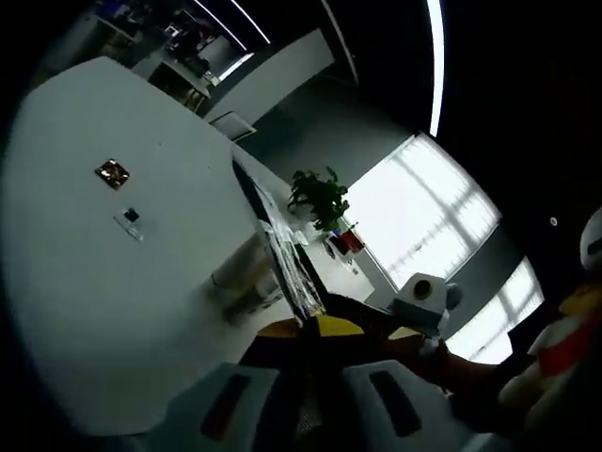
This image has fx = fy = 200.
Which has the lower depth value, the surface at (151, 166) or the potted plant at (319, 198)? surface at (151, 166)
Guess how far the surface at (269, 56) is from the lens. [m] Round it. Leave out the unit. 1.99
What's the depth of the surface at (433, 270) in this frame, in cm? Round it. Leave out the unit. 205
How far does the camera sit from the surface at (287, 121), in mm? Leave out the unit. 3267
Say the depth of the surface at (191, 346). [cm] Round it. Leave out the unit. 19
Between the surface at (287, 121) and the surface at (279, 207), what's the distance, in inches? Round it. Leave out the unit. 113
